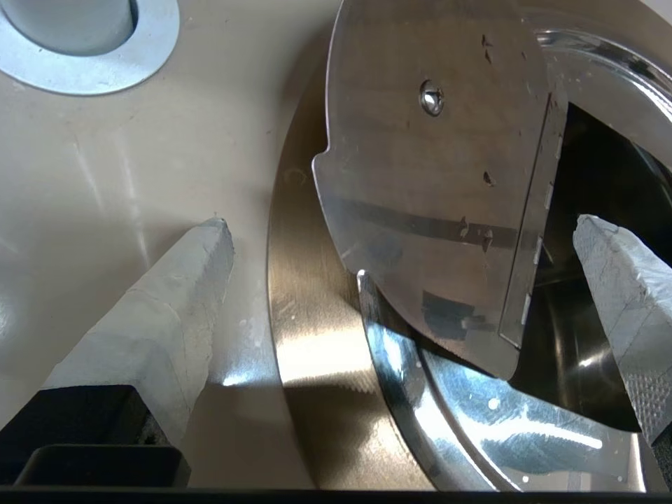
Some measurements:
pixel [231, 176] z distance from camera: 15 centimeters
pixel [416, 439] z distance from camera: 14 centimeters
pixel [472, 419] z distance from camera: 15 centimeters
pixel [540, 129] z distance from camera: 18 centimeters
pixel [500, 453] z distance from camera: 15 centimeters
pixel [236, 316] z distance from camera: 14 centimeters
